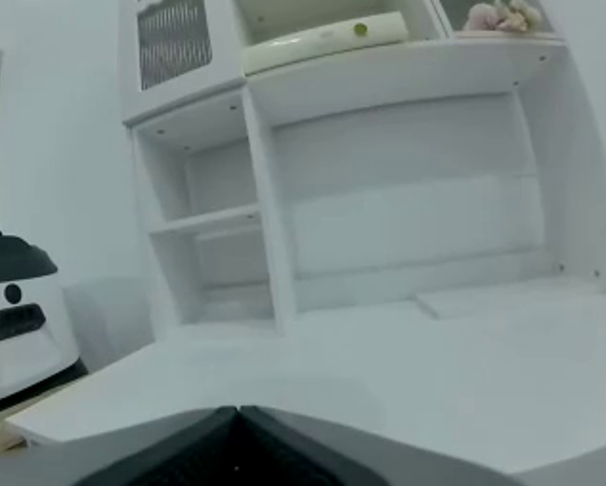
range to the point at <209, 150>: 30.5 in
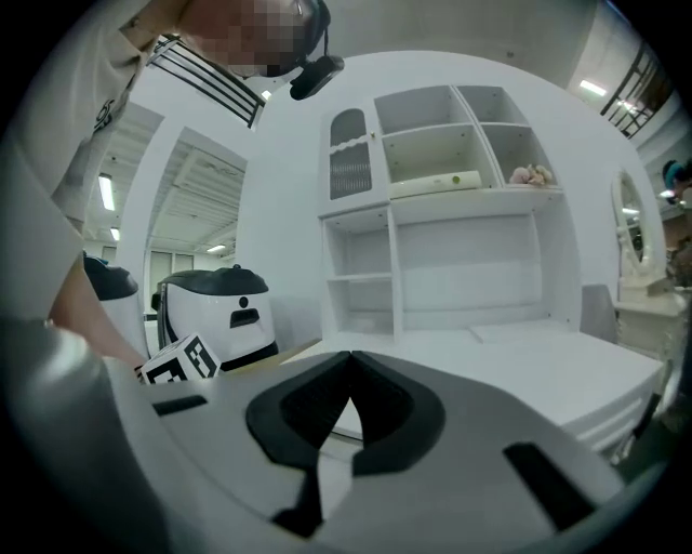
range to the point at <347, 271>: 32.3 in
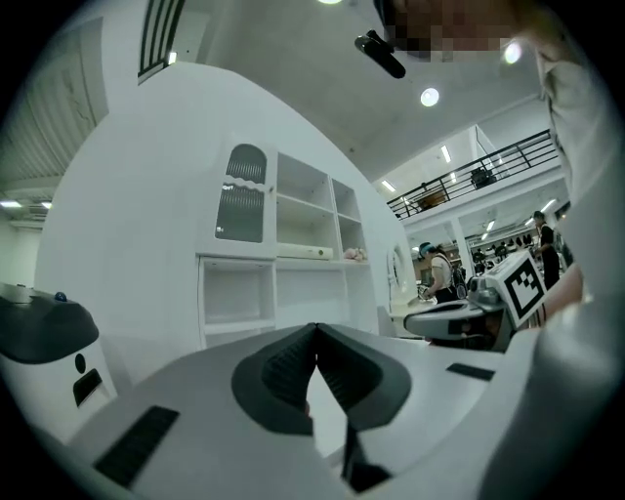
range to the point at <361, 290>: 39.7 in
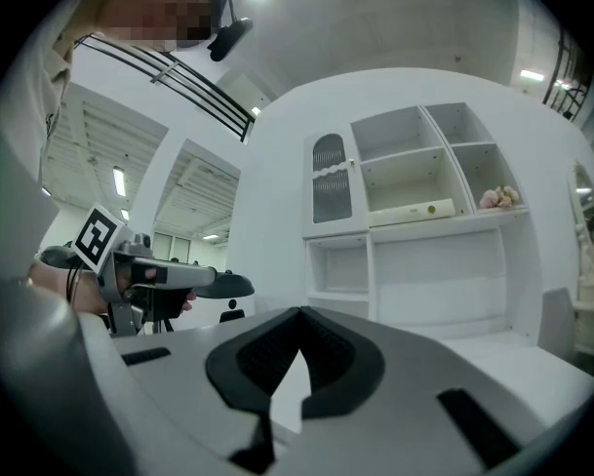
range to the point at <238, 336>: 2.7 in
